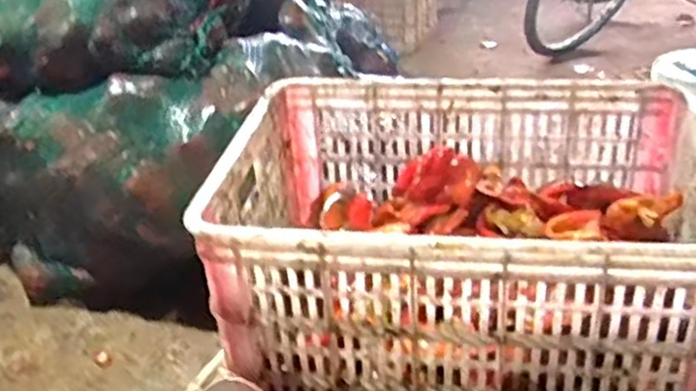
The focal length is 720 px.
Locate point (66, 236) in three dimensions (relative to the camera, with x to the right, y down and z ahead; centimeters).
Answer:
(-54.2, 7.9, 138.5)

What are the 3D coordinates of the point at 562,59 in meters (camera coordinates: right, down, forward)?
(0.749, -0.475, 2.528)

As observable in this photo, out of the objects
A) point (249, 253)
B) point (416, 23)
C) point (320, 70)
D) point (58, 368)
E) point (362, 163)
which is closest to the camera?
point (249, 253)

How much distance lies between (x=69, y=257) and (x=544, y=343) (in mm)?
1044

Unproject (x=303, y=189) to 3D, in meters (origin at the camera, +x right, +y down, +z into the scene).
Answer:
(-0.061, -0.009, 1.001)

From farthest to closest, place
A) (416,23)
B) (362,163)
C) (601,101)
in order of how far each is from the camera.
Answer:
1. (416,23)
2. (362,163)
3. (601,101)

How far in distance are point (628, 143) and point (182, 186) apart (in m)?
0.743

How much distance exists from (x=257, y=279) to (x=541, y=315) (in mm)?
263

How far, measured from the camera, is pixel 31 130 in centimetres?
132.4

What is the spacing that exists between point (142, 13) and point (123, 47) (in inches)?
2.80

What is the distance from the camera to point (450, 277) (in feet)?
2.096

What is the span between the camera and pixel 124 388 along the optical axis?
125.0cm

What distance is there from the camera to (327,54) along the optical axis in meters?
1.438

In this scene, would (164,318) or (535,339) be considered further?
(164,318)

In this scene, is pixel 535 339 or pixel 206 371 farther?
pixel 206 371

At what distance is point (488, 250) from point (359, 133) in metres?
0.382

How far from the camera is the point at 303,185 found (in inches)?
39.34

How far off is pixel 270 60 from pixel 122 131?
0.306 meters

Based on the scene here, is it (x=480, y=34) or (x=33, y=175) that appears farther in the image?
(x=480, y=34)

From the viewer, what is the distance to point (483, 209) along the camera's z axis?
846mm

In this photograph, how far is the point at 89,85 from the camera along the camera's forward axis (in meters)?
1.313

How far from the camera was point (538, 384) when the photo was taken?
0.697 meters

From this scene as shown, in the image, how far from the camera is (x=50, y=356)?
1323 millimetres
